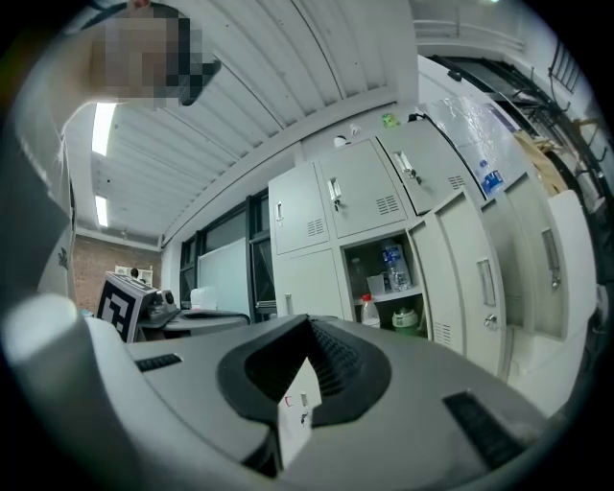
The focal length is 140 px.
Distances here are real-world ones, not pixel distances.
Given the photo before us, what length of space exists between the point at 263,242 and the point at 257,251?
0.475 feet

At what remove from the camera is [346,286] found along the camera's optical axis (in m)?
0.487

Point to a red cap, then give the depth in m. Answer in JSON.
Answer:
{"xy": [366, 298], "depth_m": 0.466}

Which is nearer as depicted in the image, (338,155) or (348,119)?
(338,155)

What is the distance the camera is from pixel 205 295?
121.1cm

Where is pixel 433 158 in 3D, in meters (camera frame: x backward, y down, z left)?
(-0.398, -0.324, -0.472)

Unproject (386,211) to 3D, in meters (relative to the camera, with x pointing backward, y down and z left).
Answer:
(-0.470, -0.116, -0.275)

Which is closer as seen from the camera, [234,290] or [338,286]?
[338,286]

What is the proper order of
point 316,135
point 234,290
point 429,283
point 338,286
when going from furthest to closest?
point 234,290, point 316,135, point 338,286, point 429,283

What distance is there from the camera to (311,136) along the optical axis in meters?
1.323

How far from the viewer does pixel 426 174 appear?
0.403 metres

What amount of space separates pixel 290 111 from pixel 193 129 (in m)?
1.045

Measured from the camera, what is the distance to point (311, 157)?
1258 mm

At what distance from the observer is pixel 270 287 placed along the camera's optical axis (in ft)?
5.548

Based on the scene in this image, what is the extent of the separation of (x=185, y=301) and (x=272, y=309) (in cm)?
264.7

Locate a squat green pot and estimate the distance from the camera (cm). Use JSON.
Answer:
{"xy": [406, 317], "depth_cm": 38.8}

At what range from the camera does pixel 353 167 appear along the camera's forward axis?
1.827 feet

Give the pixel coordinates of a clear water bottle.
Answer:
(391, 267)

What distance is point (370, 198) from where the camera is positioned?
50.2cm

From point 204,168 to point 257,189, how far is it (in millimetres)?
802
